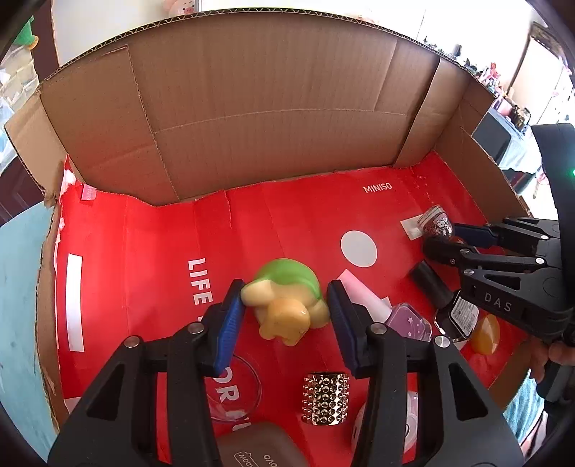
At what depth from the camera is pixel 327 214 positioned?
0.570 feet

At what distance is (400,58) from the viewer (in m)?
0.11

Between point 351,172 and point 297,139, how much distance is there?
7.2 centimetres

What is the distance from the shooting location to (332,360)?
0.379 ft

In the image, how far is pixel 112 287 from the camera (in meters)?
0.10

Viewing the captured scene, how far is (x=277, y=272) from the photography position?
0.10 meters

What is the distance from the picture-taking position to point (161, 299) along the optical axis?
123 millimetres

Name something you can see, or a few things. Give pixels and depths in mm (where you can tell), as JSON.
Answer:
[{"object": "clear glass dish", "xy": [235, 391]}, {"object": "grey case", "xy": [259, 447]}, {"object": "cardboard box", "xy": [251, 119], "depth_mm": 129}, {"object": "dark bottle", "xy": [446, 305], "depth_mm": 125}, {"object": "studded gold cylinder", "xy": [325, 399], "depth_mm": 85}, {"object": "purple nail polish bottle", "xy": [391, 310], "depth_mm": 119}]

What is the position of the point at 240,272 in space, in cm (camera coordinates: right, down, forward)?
(-2.9, 2.8, 13.9)

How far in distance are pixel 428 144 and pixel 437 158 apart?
0.076 feet

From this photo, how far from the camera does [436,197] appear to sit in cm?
20.5

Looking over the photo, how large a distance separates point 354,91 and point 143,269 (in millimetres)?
189

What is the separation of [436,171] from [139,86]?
0.29 m

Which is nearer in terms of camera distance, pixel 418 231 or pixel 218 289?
pixel 218 289

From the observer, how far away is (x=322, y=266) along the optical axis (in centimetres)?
14.9

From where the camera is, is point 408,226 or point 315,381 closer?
point 315,381

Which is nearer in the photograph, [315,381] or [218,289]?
[315,381]

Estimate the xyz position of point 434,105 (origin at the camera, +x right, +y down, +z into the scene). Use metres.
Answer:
(0.139, -0.116, 0.148)
